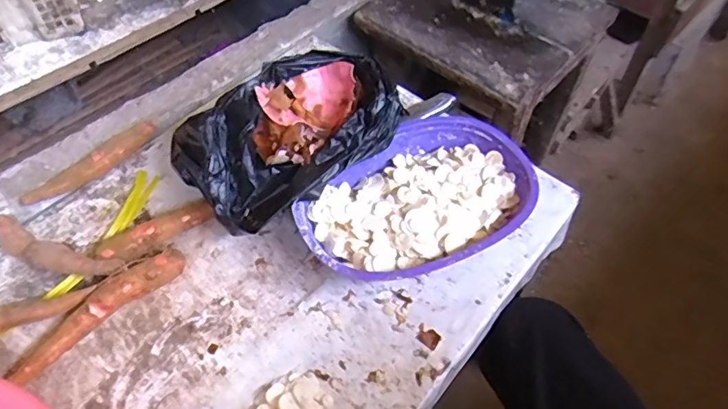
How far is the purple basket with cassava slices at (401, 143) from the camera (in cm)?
67.5
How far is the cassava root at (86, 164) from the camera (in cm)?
74.4
